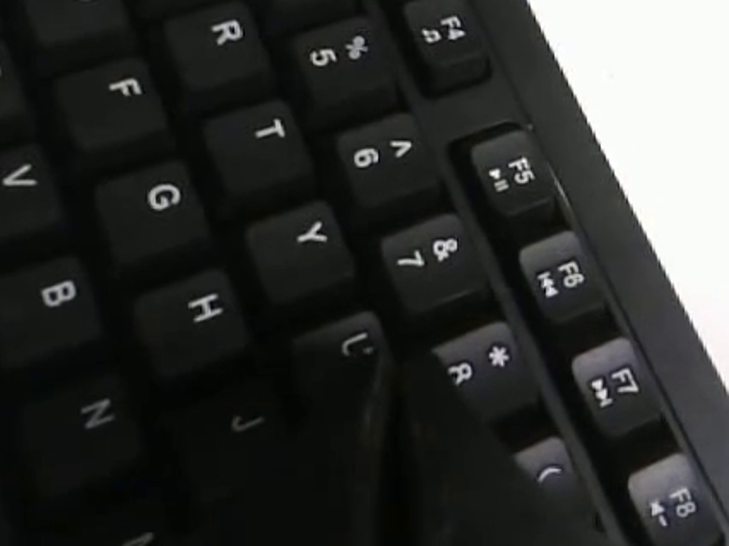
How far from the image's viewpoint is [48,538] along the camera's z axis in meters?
0.12

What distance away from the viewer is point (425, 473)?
0.08 metres

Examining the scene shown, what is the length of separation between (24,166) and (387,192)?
5.6 cm

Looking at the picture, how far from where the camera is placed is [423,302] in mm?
132

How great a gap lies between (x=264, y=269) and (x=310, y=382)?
1.9 centimetres

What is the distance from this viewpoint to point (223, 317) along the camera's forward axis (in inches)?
5.03

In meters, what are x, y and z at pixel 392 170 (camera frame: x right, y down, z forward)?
(0.005, -0.017, 0.137)

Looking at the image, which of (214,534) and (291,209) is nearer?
(214,534)

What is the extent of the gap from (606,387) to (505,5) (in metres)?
0.07

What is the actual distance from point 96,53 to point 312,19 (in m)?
0.04

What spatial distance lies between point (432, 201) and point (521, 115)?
24 mm

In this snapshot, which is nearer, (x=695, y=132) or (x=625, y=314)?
(x=625, y=314)

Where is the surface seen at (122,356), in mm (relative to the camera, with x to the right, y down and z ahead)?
(-36, 12, 126)

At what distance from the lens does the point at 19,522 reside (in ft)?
0.39

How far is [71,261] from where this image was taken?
127 millimetres

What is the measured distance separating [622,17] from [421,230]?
76 millimetres

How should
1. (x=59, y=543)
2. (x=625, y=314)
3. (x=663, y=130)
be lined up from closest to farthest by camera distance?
(x=59, y=543), (x=625, y=314), (x=663, y=130)

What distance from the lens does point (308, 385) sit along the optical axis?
0.13 meters

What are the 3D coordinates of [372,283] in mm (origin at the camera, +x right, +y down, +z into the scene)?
(1, 2, 133)

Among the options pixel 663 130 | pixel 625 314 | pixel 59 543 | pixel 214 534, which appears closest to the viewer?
pixel 214 534

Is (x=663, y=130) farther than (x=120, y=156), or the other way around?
(x=663, y=130)

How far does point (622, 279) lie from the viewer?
0.457 feet

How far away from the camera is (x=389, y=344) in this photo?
0.13 metres
